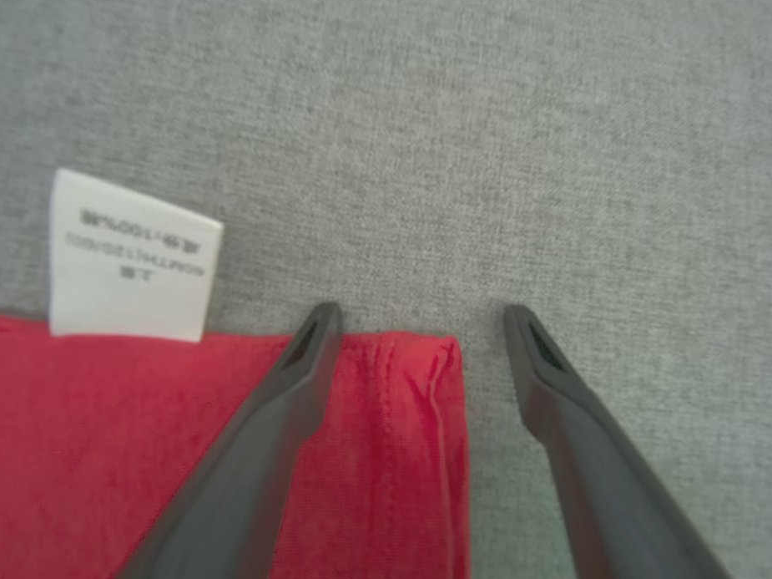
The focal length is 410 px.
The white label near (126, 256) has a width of 3 centimetres.
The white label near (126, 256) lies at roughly 7 centimetres from the camera.
